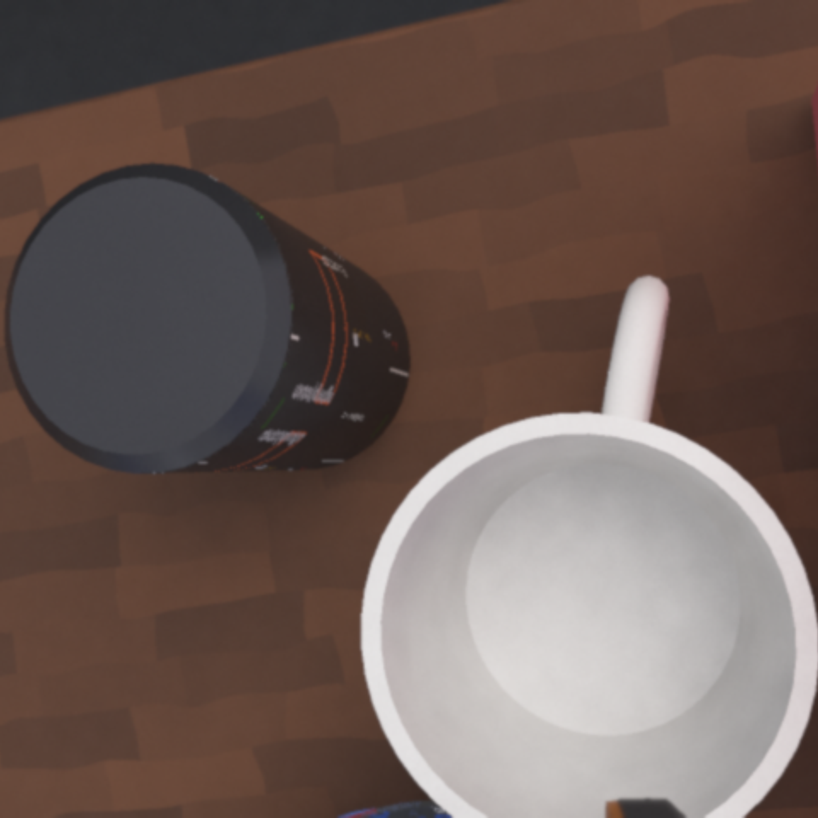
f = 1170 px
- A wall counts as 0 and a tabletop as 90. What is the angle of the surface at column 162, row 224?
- around 90°
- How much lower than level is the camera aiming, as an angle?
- around 77°
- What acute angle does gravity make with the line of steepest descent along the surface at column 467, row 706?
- around 6°
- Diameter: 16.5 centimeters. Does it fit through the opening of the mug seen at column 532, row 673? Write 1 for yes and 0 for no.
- 0
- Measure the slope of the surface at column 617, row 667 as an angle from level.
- around 0°
